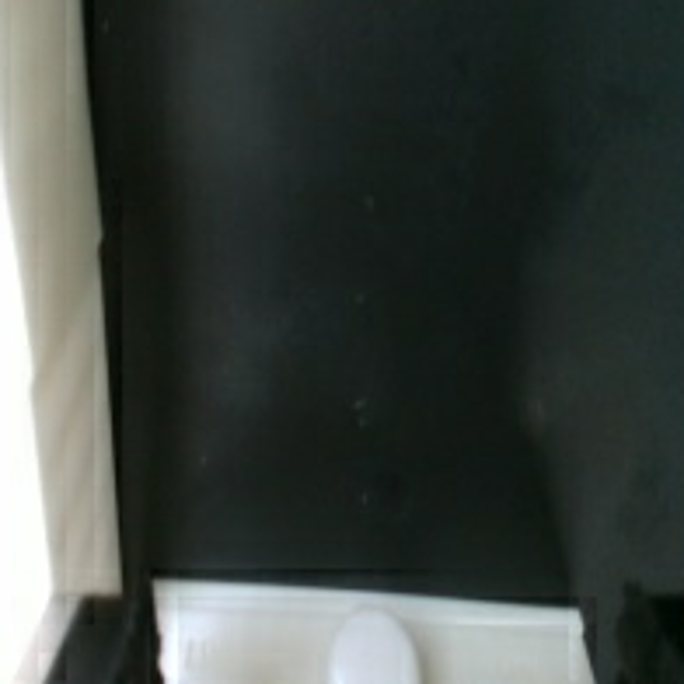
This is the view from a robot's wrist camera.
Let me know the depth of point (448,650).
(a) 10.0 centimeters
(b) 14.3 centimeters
b
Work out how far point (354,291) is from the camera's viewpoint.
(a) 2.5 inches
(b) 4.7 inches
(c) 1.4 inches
b
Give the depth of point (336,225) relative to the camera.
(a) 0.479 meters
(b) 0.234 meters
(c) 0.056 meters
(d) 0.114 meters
d
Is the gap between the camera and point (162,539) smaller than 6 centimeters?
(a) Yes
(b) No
b
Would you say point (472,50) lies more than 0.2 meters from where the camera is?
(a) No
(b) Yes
a
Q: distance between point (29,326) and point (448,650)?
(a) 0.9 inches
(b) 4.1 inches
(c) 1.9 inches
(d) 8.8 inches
b
